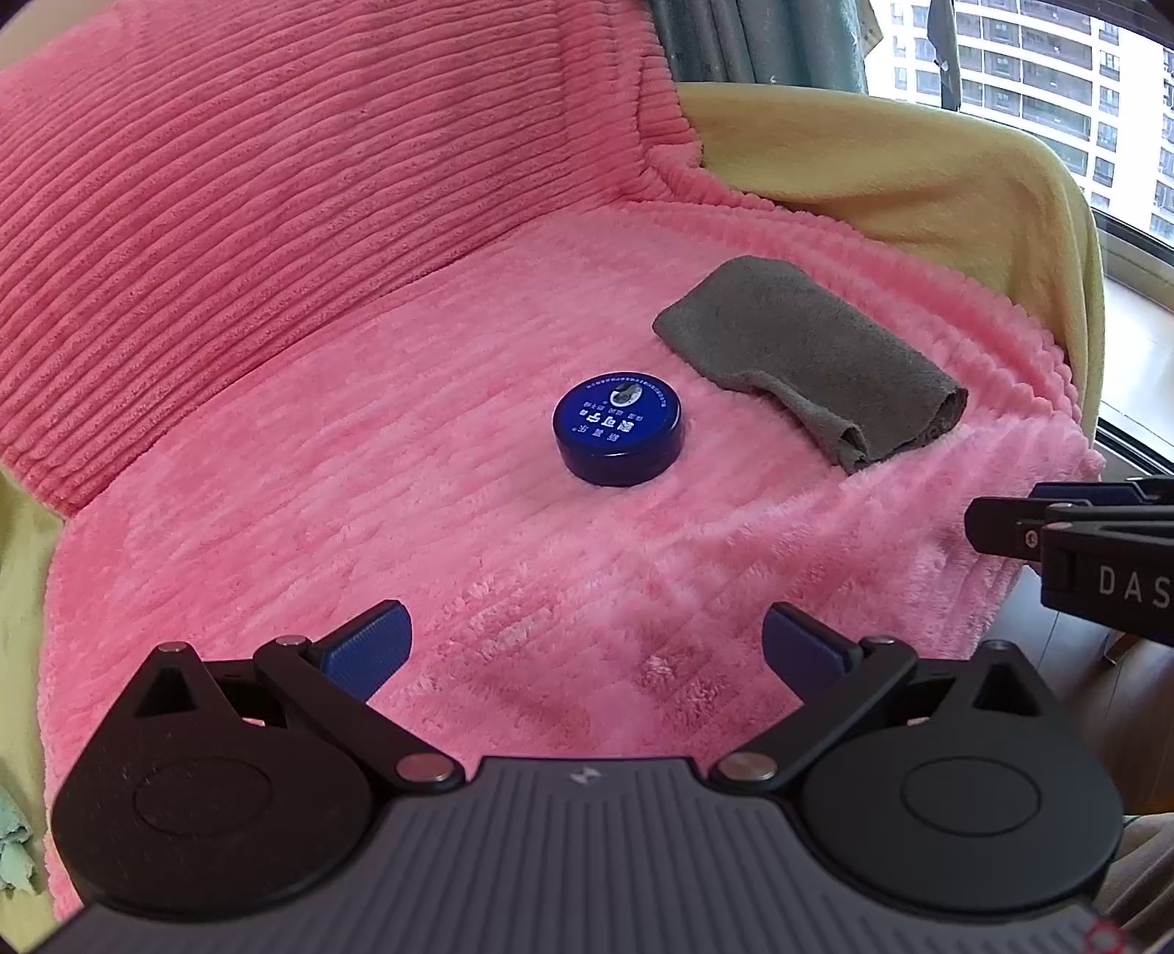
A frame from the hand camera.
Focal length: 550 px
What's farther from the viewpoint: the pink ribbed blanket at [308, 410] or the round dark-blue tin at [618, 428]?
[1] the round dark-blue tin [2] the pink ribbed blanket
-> [2]
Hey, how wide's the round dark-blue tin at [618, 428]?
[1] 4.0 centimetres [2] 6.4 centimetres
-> [2]
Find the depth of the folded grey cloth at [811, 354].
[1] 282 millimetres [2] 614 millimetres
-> [1]
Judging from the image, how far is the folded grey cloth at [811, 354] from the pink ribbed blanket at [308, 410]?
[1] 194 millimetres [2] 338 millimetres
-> [2]
